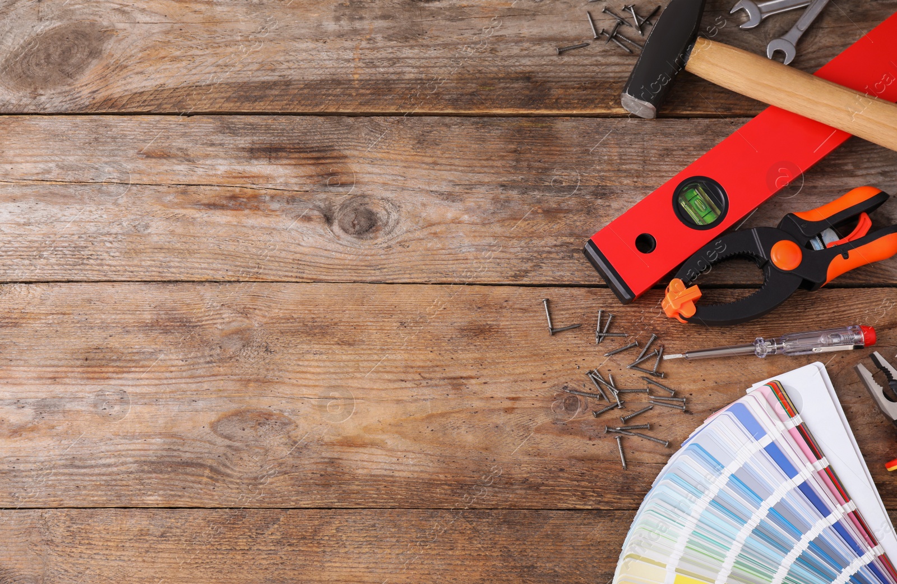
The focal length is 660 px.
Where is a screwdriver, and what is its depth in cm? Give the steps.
Position in the image: (795, 343)
Opposite edges: (664, 357), (874, 335)
Apparent size = sqrt((874 - 664)^2 + (357 - 335)^2) = 211 px
Real size ≈ 14.8 cm
Depth = focal length * real size / apparent size = 660 * 14.8 / 211 = 46.3 cm
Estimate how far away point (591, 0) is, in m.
0.509
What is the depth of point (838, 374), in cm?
46.9
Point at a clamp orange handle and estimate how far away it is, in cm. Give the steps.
Position in the image: (840, 203)
Opposite edges: (801, 218), (879, 188)
Apparent size = sqrt((879 - 801)^2 + (218 - 188)^2) = 84 px
Real size ≈ 5.8 cm
Depth = focal length * real size / apparent size = 660 * 5.8 / 84 = 45.6 cm
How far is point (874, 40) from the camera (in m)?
0.479
